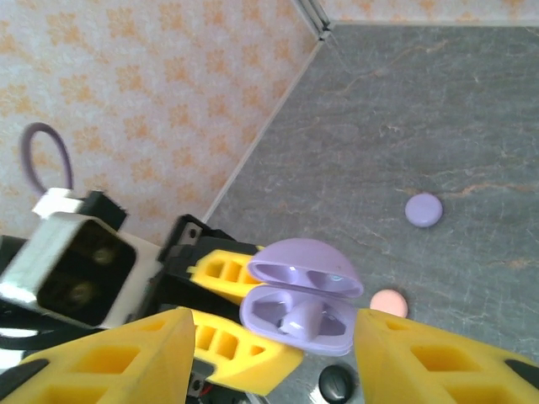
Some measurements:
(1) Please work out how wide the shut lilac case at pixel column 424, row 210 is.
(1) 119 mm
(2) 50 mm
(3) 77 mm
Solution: (2) 50 mm
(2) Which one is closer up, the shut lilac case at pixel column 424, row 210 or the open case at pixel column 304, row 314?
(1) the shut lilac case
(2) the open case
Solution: (2) the open case
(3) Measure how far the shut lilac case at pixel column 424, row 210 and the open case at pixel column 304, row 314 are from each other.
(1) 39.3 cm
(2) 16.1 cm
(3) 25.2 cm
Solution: (1) 39.3 cm
